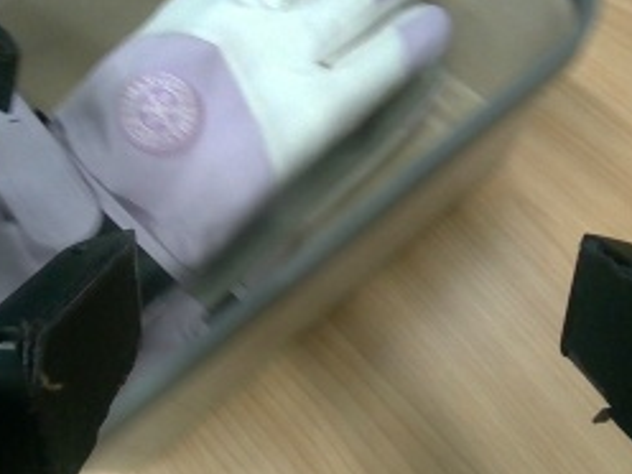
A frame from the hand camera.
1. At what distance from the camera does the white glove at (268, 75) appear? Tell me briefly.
Seen from the camera, the white glove at (268, 75) lies at a depth of 20.3 cm.
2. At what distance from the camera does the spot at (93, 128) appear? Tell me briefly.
Seen from the camera, the spot at (93, 128) lies at a depth of 19.8 cm.
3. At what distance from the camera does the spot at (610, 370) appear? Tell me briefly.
Seen from the camera, the spot at (610, 370) lies at a depth of 8.4 cm.
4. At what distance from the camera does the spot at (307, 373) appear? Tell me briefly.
Seen from the camera, the spot at (307, 373) lies at a depth of 23.0 cm.
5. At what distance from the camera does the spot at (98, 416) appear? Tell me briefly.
Seen from the camera, the spot at (98, 416) lies at a depth of 7.8 cm.
